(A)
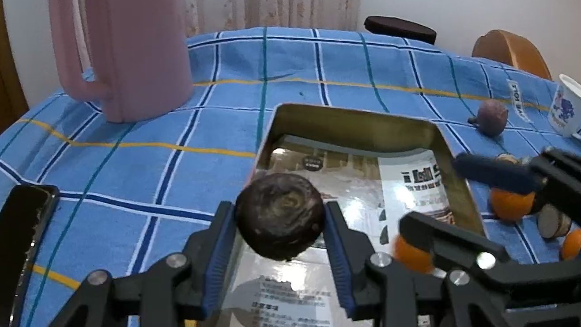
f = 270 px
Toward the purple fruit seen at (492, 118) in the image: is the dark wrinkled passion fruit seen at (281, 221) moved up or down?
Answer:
up
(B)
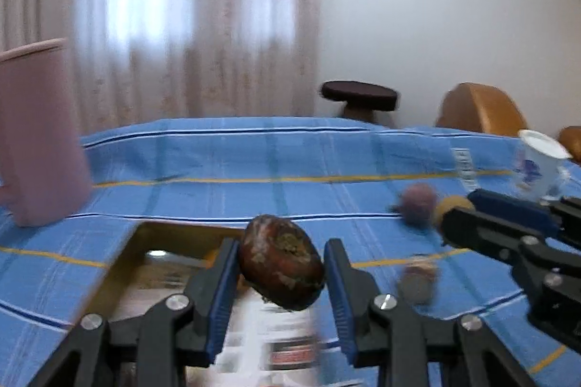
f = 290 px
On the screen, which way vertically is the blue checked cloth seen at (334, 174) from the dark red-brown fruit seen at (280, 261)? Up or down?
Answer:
up
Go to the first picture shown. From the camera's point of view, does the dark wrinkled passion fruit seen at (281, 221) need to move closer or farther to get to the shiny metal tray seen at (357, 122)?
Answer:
farther
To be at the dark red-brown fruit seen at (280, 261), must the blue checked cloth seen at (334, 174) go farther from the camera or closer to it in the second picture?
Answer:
closer
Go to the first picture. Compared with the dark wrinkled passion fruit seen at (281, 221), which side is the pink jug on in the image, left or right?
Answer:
left
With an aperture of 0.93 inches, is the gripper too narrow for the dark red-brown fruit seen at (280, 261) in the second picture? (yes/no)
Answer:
yes
